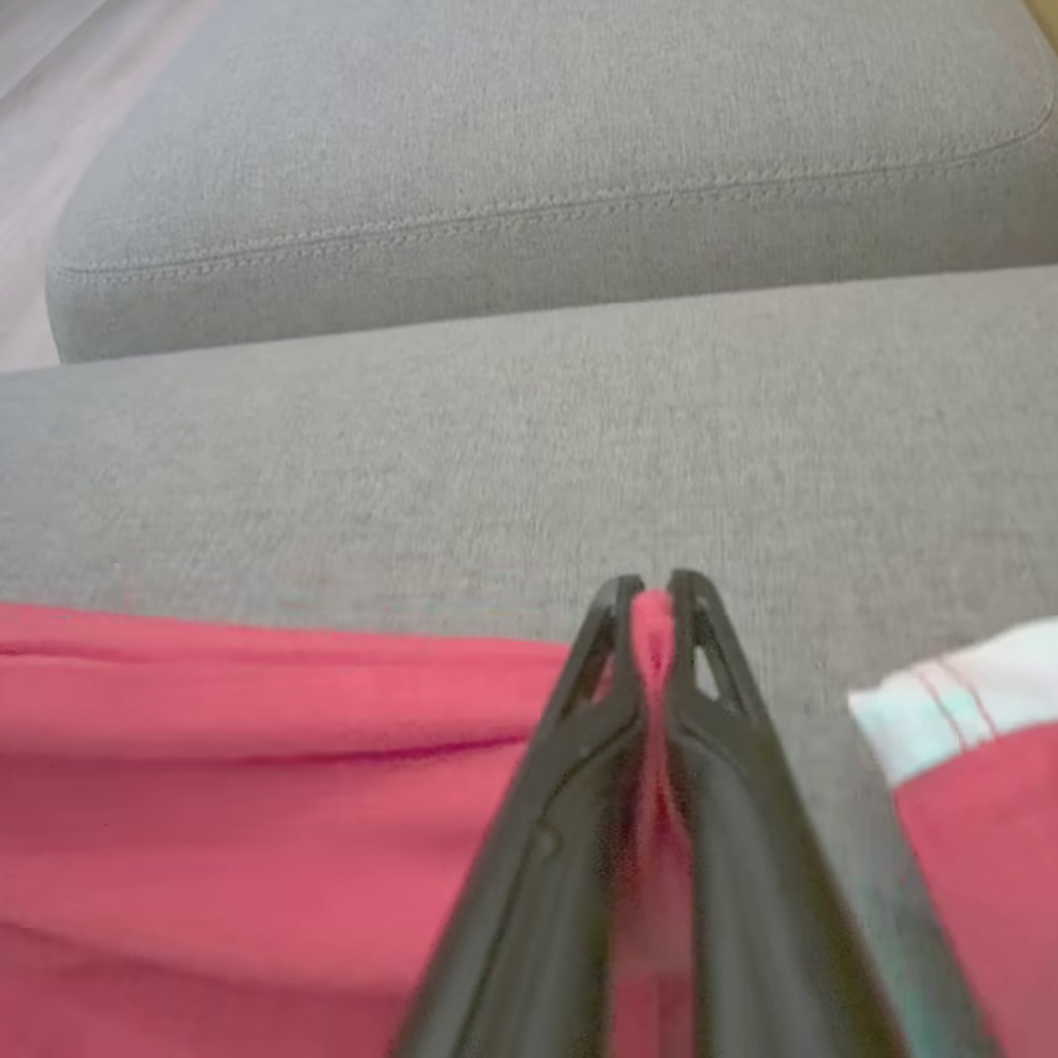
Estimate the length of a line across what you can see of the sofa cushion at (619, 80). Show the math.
Real size ≈ 48.0 cm
Endpoints: (122, 131), (1042, 38)
Size in pixels = √((1042 - 122)² + (131 - 38)²) = 925 px
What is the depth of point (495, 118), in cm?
37.3
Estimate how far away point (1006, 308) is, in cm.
23.2
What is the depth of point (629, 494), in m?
0.189
